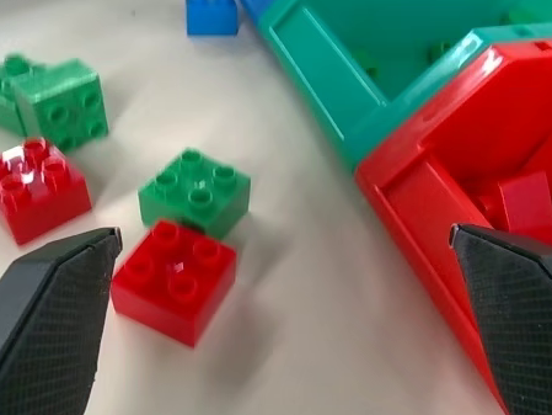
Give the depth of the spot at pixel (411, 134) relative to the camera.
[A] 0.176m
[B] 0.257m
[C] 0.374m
[A] 0.176m
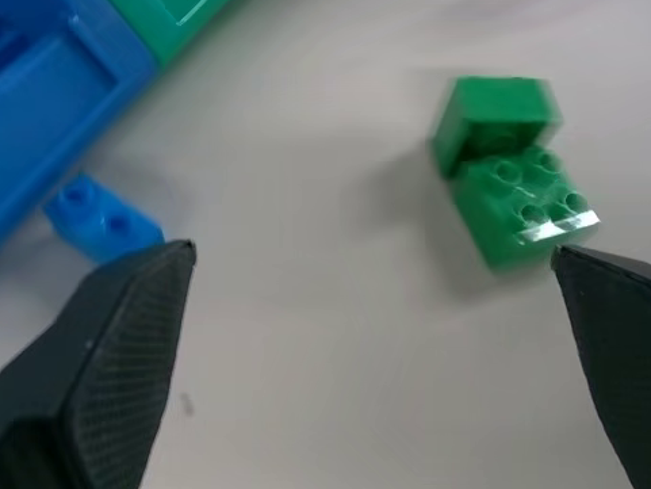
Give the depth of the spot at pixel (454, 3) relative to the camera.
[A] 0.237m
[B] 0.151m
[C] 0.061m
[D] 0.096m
[A] 0.237m
